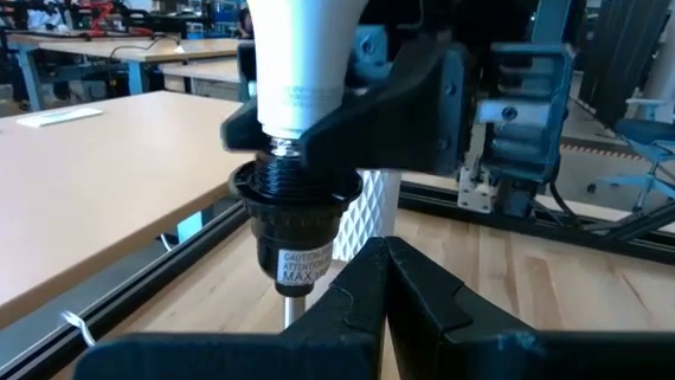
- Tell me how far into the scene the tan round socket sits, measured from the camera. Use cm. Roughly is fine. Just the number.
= Tan round socket not found
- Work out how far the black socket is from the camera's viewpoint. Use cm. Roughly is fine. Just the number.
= 15
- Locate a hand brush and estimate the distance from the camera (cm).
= Not in this picture
